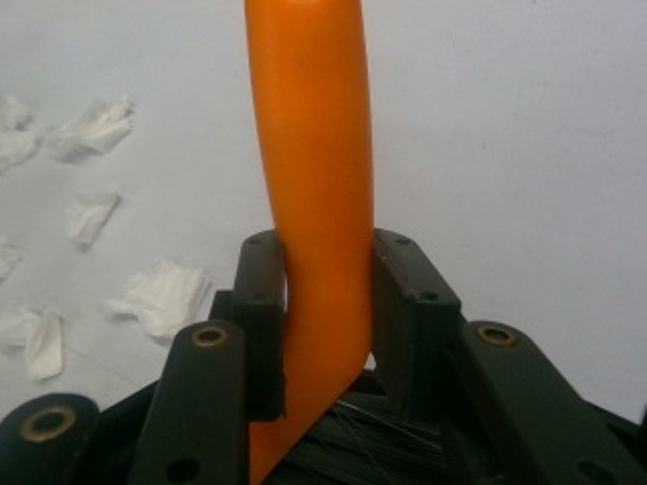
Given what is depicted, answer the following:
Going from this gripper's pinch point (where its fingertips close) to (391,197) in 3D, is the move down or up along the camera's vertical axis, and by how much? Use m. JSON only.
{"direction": "up", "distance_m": 0.028}

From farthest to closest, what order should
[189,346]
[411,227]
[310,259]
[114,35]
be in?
1. [114,35]
2. [411,227]
3. [310,259]
4. [189,346]

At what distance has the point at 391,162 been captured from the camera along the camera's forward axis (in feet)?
0.717

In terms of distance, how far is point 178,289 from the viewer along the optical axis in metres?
0.207

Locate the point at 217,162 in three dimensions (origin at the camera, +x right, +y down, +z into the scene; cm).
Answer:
(-6.1, -4.6, 24.9)

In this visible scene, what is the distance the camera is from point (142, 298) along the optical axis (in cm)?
20.9

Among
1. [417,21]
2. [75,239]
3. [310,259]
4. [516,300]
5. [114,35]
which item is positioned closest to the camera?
[310,259]

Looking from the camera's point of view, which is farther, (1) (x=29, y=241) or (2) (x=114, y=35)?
(2) (x=114, y=35)

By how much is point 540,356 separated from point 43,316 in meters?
0.233

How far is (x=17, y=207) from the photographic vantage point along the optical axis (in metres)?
0.279

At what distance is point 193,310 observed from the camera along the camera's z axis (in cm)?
20.1

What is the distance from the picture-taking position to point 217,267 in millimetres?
213

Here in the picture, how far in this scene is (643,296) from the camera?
0.164 m

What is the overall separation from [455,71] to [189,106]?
0.164 metres

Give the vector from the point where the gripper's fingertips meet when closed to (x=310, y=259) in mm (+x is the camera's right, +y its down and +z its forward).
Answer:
(-2, -3, -19)

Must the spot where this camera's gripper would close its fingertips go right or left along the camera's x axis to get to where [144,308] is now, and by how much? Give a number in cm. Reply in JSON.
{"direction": "left", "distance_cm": 8.6}

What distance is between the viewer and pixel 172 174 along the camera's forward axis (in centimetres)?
25.4

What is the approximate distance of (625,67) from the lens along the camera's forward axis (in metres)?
0.213

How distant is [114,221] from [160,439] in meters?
0.227

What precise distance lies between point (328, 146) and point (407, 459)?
0.394ft

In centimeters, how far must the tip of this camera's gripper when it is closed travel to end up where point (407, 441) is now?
8.4

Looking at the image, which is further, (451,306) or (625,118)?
(625,118)

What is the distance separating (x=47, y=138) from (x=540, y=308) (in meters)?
0.333

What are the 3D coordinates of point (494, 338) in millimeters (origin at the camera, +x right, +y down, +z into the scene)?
(28, 16, 74)

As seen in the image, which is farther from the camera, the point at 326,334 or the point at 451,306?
the point at 326,334

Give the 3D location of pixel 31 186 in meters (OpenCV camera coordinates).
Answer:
(-0.201, -0.038, 0.285)

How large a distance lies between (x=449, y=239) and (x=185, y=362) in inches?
5.87
